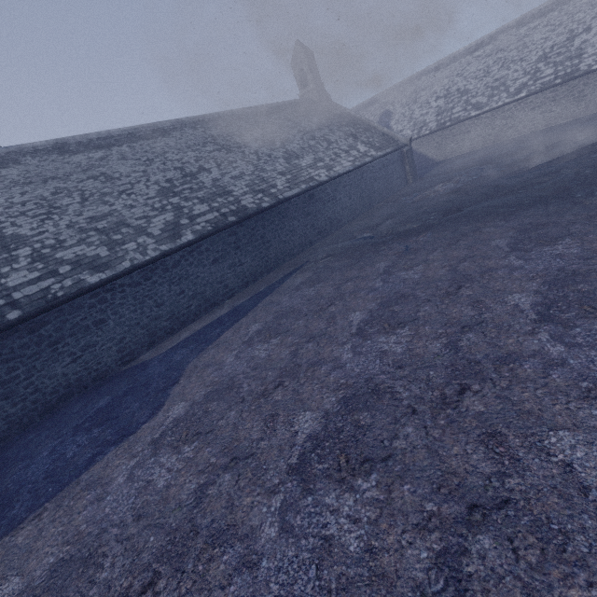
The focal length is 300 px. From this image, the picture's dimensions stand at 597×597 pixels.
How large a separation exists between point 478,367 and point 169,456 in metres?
5.46

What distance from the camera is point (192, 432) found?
5.75 meters

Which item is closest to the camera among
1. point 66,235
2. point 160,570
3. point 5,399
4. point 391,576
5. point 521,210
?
point 391,576

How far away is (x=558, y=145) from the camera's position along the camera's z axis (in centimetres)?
1666

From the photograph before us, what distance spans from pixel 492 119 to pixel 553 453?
32.2 meters

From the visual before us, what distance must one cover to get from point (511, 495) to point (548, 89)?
3222cm

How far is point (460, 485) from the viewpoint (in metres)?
3.27

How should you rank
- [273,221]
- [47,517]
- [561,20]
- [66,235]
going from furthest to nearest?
[561,20] > [273,221] > [66,235] > [47,517]

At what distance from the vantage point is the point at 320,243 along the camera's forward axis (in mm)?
16250

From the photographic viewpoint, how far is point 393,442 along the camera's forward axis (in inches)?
158

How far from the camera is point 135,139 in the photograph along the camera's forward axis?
51.8ft

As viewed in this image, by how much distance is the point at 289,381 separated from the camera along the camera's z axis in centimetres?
610

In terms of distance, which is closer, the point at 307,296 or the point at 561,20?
the point at 307,296

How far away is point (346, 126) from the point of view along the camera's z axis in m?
22.9

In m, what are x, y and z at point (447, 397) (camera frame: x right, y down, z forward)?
(2.17, 1.45, 4.35)

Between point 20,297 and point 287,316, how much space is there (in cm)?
782

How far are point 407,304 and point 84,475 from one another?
7.62 metres

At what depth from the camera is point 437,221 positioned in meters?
12.2

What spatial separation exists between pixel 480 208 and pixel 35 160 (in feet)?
62.0

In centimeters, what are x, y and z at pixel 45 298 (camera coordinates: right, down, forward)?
(-750, -1, 884)

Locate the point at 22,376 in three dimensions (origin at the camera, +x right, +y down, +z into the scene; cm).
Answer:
(-786, 222, 851)

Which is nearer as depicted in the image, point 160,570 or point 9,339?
point 160,570

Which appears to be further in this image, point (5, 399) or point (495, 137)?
point (495, 137)
